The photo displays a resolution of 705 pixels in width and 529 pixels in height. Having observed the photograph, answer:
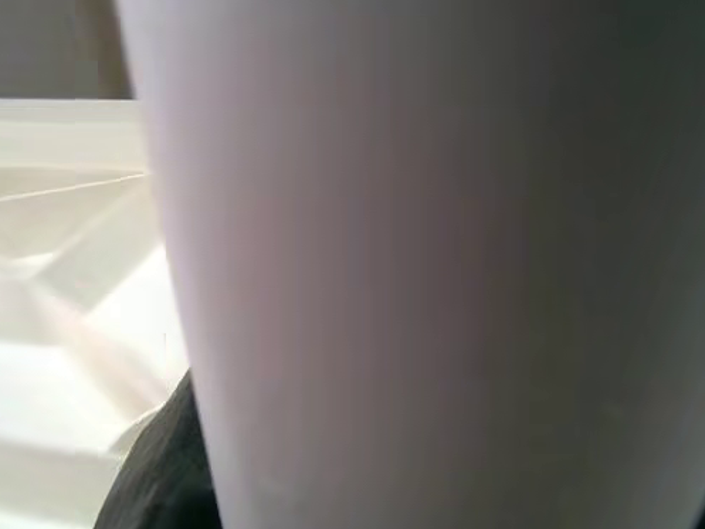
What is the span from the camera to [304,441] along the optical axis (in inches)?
2.16

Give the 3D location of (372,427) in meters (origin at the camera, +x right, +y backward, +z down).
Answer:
(0.002, -0.052, 0.015)

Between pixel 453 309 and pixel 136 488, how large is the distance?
1.63 inches

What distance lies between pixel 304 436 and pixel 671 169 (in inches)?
1.51

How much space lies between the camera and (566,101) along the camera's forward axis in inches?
1.53

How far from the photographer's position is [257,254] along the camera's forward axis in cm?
4.4

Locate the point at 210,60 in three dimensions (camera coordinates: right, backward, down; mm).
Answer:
(-10, -39, -14)

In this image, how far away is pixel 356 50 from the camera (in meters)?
0.036

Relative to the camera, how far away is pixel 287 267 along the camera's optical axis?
0.143ft

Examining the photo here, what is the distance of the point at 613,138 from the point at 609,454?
0.096ft

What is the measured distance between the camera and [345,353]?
0.048 meters

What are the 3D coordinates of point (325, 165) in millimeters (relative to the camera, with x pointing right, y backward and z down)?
(-2, -40, -7)

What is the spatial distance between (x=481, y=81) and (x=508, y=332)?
1.9cm

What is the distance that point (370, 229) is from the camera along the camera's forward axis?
0.043 metres

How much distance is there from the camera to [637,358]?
0.160ft

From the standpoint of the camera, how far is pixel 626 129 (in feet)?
0.131
